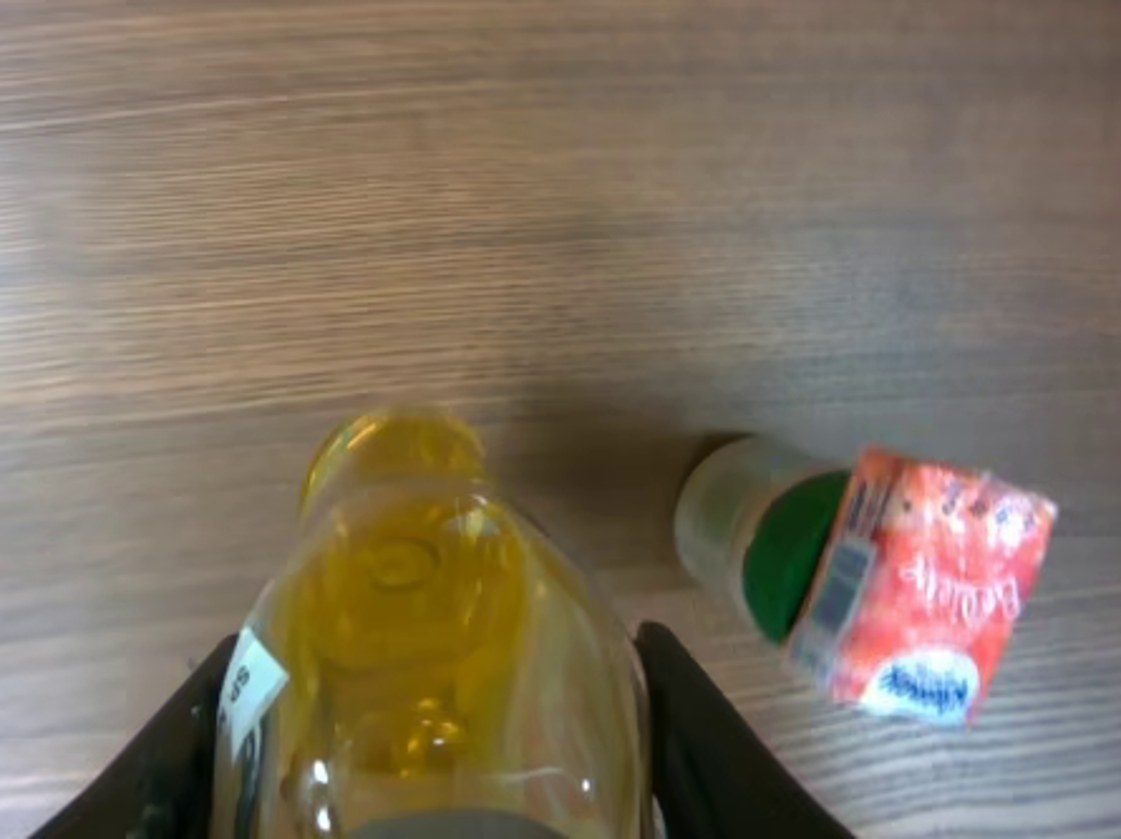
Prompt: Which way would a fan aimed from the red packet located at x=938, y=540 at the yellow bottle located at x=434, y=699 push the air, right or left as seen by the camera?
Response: left

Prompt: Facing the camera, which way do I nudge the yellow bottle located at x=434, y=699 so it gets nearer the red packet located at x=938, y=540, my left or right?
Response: left

